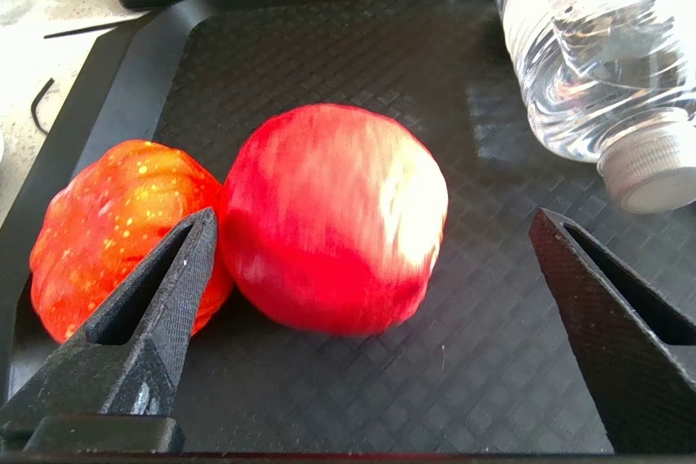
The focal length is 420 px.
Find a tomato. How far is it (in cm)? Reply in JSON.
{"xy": [115, 225], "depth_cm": 14.3}
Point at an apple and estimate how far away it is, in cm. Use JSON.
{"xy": [334, 218], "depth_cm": 12.5}
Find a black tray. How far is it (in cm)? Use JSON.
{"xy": [315, 51], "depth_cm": 27.6}
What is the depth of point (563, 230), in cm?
10.3
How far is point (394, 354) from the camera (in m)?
0.177
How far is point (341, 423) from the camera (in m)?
0.167
